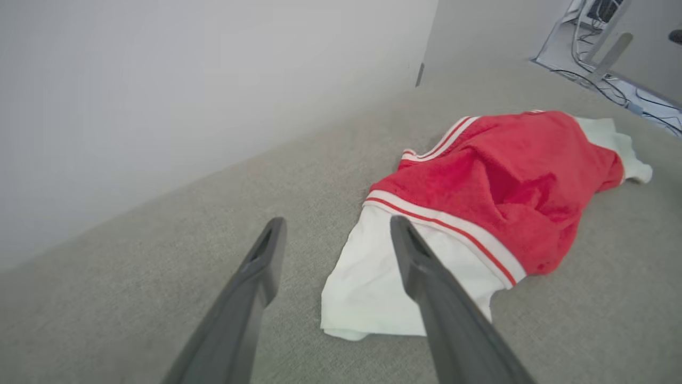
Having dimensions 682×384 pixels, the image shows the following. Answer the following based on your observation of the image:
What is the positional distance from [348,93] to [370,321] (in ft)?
1.419

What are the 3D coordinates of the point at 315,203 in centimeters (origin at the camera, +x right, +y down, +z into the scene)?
(-2.5, 1.9, 27.4)

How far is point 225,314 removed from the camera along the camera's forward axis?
0.064 metres

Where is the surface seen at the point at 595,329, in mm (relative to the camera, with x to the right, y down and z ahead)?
(211, 118, 203)

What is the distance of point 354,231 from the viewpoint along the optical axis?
248 millimetres

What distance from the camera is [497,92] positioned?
1.489 ft

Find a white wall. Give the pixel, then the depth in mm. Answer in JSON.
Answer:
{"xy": [187, 80], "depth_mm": 328}

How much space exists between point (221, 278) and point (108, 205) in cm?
26.7

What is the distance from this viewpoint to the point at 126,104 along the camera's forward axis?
0.302 metres

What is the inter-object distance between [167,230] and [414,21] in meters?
0.547

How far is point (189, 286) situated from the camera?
0.214 m

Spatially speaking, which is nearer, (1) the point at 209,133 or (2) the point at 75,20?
(2) the point at 75,20

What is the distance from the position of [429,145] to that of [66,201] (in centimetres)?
47.3

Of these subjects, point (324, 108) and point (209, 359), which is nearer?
point (209, 359)

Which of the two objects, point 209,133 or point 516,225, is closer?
point 516,225

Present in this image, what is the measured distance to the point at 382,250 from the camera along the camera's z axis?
0.230 metres

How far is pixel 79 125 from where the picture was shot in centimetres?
28.5

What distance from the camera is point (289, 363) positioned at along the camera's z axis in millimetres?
179

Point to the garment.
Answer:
(521, 170)
